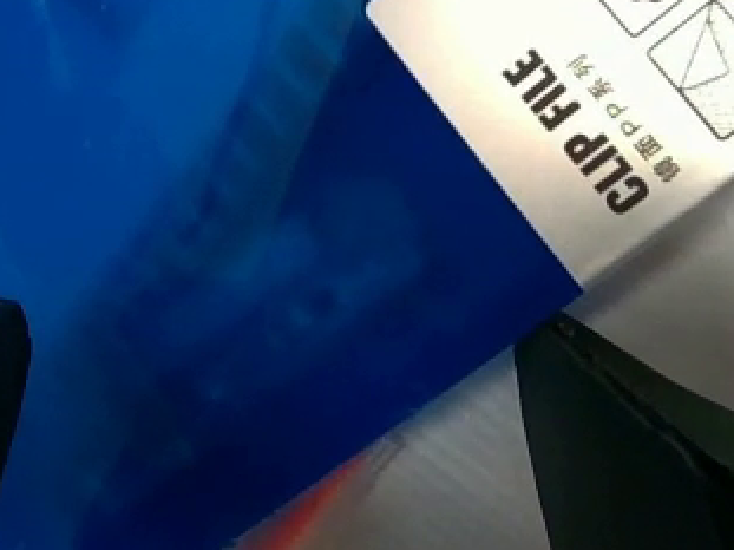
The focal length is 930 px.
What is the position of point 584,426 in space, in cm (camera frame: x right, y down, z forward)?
(2.8, 1.9, 12.2)

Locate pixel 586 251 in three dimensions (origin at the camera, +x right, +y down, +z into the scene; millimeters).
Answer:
(30, -3, 130)

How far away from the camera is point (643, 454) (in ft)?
0.333

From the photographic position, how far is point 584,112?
0.127m

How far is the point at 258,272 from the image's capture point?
16.1cm

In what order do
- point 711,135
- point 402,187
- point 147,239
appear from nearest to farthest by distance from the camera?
point 711,135, point 402,187, point 147,239

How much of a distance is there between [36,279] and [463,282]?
8.7cm

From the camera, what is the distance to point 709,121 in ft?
0.401

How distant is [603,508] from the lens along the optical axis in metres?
0.115

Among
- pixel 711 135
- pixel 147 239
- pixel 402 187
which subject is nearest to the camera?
pixel 711 135

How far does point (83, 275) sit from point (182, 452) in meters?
0.039

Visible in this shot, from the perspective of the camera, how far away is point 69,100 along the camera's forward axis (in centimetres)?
17.4

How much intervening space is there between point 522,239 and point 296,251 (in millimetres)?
41

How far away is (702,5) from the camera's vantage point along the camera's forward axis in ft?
0.397

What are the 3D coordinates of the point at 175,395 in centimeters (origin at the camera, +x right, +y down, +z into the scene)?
(-3.5, 2.2, 17.0)

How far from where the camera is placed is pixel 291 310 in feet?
0.524

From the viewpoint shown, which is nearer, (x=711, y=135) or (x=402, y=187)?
(x=711, y=135)

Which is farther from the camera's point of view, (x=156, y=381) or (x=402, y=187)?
(x=156, y=381)

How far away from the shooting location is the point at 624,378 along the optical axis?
114 millimetres

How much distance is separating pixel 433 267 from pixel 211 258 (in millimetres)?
42

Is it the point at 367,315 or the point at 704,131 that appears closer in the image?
the point at 704,131

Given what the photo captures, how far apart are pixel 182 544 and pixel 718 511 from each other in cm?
11.3

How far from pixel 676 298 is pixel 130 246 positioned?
0.313ft
